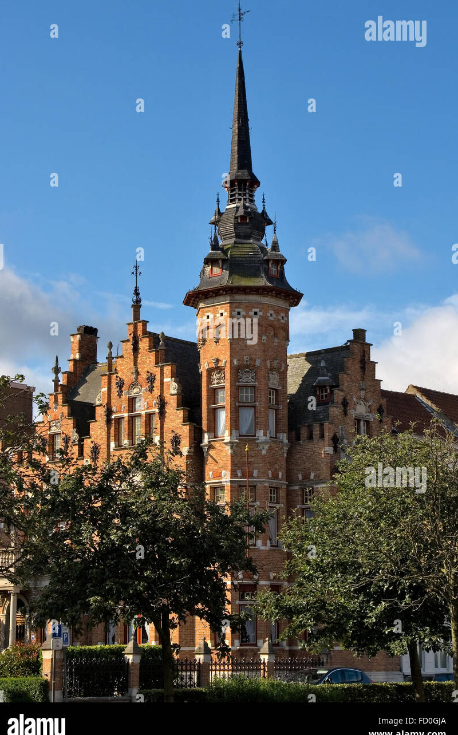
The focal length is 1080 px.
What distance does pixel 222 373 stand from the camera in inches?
1918

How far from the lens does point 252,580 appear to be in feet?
151

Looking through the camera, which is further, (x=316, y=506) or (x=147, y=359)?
(x=147, y=359)

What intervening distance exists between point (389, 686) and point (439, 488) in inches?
360

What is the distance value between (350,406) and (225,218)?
10.8 metres

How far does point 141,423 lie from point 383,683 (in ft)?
60.0

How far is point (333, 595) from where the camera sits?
35.9 meters

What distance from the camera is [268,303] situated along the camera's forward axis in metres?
49.5

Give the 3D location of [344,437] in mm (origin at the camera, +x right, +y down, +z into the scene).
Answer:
(5271, 3188, 49360)

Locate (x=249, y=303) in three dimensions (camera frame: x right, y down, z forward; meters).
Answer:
(0.92, -2.90, 49.29)

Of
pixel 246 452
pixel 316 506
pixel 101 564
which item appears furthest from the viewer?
pixel 246 452

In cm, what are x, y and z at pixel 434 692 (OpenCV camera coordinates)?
(736, 1164, 3892)

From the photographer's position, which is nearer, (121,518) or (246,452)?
(121,518)

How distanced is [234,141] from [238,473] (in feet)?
56.1

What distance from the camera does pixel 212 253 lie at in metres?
50.0

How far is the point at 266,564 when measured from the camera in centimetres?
4713

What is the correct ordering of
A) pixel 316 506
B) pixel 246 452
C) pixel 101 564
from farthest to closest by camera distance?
pixel 246 452 → pixel 316 506 → pixel 101 564

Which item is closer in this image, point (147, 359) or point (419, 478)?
point (419, 478)

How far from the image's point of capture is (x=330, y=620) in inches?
1414

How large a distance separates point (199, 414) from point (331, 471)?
22.9 ft

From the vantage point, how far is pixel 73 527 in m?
32.3

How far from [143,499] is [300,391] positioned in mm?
20063

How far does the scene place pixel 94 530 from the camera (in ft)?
105
